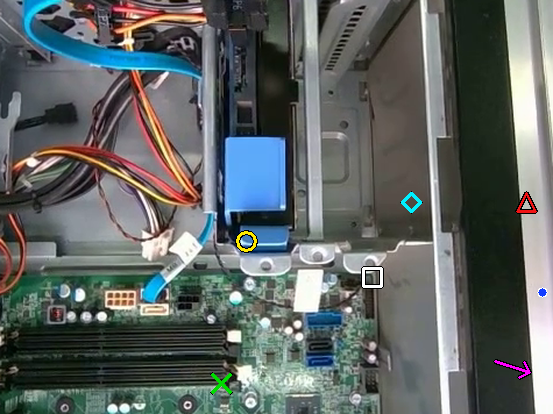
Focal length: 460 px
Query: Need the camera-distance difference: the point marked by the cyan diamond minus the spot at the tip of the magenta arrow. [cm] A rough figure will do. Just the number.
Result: 10
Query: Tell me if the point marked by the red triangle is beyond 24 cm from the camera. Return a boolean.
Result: True
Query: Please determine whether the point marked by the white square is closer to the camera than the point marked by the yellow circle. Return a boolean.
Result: False
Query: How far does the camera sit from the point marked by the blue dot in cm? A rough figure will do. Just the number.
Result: 33
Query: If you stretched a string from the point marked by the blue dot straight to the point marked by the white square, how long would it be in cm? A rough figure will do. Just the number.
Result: 13
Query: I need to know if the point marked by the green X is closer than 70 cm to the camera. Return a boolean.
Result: True
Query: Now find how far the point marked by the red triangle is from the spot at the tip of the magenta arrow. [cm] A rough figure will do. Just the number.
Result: 22
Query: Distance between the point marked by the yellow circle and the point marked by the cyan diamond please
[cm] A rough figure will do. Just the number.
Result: 12
